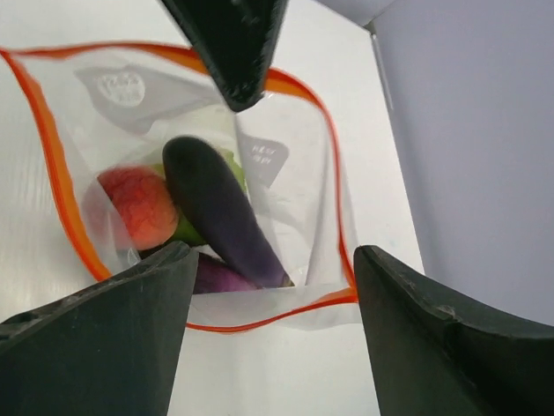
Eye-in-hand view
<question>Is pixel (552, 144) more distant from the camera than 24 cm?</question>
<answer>Yes.</answer>
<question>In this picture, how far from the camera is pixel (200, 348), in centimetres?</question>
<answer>36 cm.</answer>
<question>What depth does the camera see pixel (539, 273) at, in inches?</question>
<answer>22 in.</answer>
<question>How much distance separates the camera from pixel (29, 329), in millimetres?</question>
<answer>63 mm.</answer>
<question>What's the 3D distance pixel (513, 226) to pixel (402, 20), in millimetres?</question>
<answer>456 mm.</answer>
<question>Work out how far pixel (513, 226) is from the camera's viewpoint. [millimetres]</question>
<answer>577 mm.</answer>
